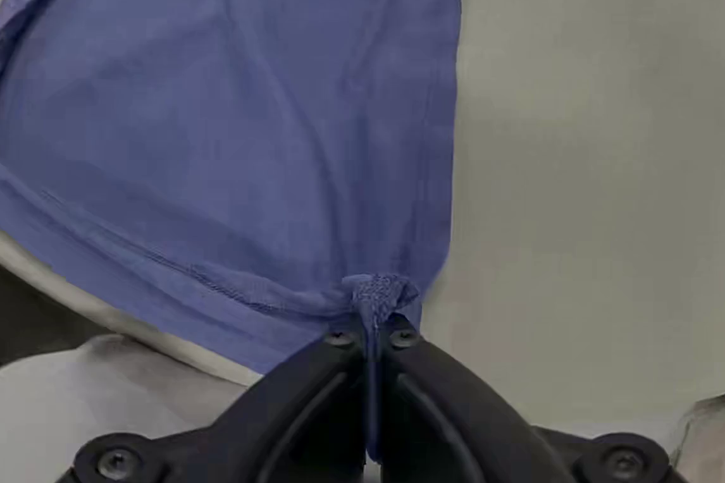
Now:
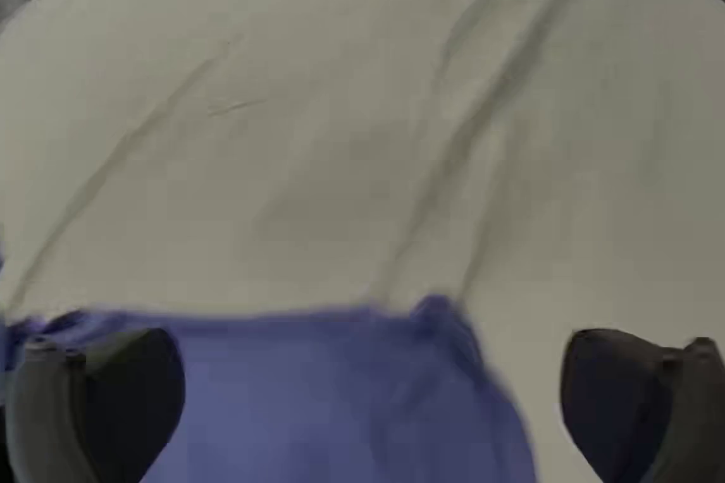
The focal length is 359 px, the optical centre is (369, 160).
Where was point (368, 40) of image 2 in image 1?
out of view
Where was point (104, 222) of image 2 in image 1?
out of view
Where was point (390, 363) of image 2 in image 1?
out of view
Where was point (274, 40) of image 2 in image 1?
out of view
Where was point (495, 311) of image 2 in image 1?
out of view
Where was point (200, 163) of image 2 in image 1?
out of view
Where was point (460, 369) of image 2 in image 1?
out of view
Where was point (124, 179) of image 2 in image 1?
out of view
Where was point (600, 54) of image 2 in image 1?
out of view
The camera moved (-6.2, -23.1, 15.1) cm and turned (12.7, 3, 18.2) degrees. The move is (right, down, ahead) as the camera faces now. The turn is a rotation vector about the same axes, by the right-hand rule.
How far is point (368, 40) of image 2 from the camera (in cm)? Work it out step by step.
Same point in image 1: out of view, so can't triangulate
Depth ≈ 34.1 cm
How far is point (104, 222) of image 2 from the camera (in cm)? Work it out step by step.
Same point in image 1: out of view, so can't triangulate
Depth ≈ 24.6 cm
